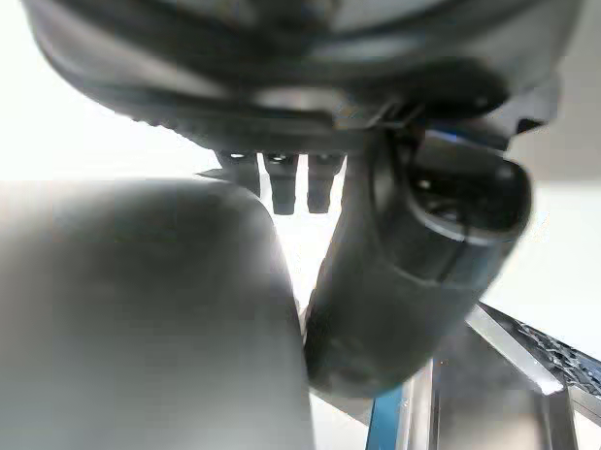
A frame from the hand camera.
camera-to-surface at column 446, row 262 distance ... 4.1 centimetres
Distance (the surface at column 539, row 63, the surface at column 58, row 273) ... 9.3 centimetres
viewer distance to the surface at column 58, row 273 ... 5.0 centimetres
